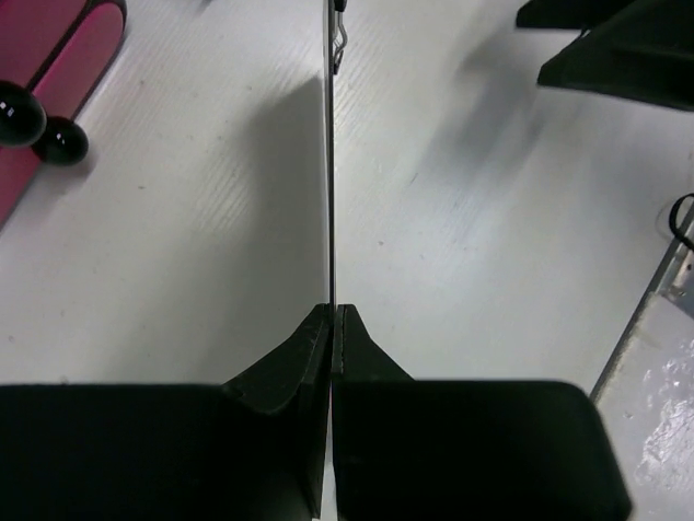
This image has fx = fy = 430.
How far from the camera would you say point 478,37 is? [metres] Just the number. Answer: 0.365
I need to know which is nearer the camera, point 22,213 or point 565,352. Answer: point 22,213
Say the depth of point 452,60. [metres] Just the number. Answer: 0.359
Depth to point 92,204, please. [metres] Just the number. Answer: 0.294
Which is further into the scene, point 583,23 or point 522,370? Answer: point 522,370
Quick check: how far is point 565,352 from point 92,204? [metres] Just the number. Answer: 0.422
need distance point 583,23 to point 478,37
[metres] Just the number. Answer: 0.093
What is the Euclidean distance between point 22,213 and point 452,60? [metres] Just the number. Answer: 0.342
